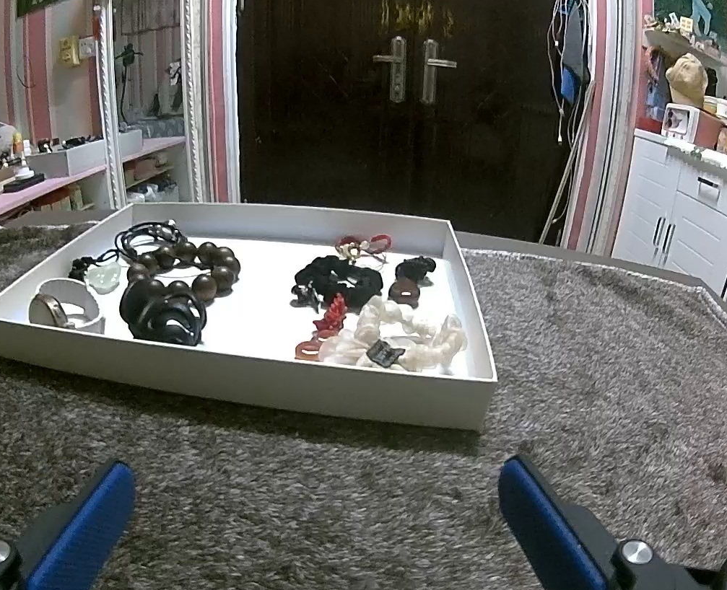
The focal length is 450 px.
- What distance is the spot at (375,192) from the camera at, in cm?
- around 187.7 cm
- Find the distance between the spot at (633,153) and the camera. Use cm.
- around 136.3 cm
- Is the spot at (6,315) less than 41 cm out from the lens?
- yes
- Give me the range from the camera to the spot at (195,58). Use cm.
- around 135.1 cm
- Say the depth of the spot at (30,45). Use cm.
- around 131.6 cm
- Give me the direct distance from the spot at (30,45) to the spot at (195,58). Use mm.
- around 883 mm
